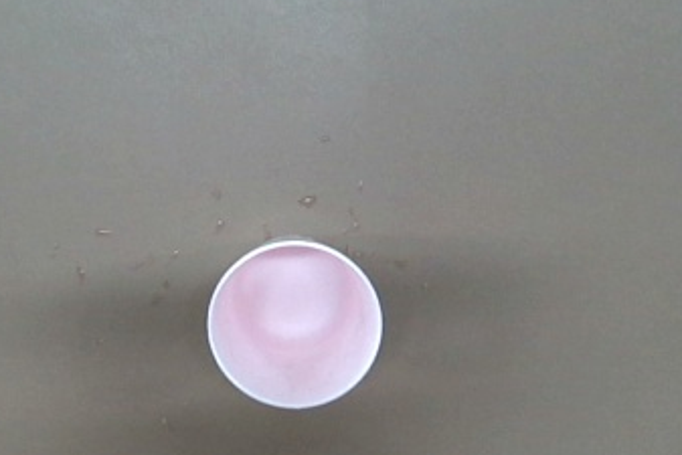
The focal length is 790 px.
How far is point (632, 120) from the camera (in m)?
0.406
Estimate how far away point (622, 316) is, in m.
0.429
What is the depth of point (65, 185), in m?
0.411
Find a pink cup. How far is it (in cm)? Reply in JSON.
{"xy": [298, 326], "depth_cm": 41.5}
